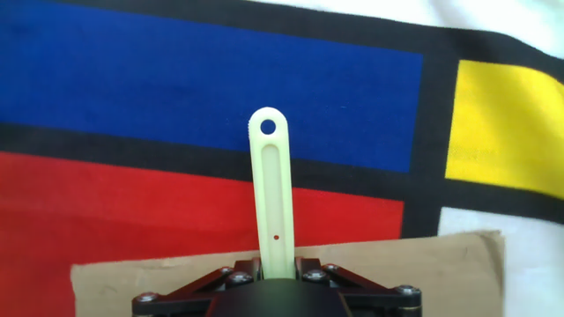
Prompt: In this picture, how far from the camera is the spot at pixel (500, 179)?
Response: About 11.1 inches

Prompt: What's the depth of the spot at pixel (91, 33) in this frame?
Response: About 10.4 inches

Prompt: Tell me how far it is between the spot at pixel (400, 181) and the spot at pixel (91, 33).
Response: About 9.1 inches

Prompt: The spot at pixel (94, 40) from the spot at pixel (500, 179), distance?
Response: About 11.5 inches

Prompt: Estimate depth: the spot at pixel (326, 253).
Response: About 10.7 inches

